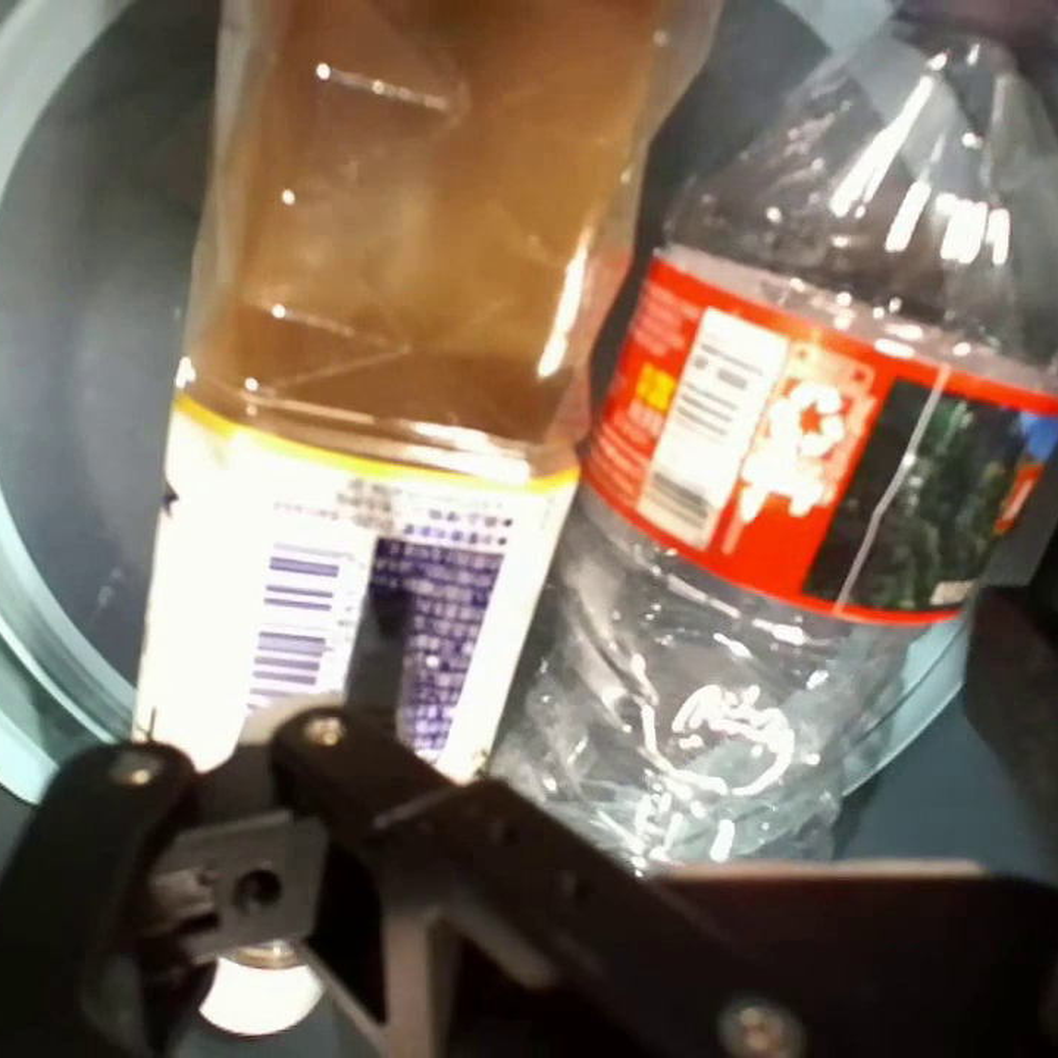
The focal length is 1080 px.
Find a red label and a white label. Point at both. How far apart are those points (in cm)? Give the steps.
Red label: pixel (820, 460), depth ≈ 14.7 cm
White label: pixel (316, 541), depth ≈ 15.1 cm
Difference in the image plane ≈ 7.0 cm
Depth difference = 15.1 − 14.7 = 0.4 cm
Straight-line distance = √(difference in the image plane² + depth difference²) = √(7.0² + 0.4²) = 7.0 cm
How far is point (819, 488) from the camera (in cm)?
14.8
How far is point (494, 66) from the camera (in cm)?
13.6
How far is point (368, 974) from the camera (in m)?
0.106
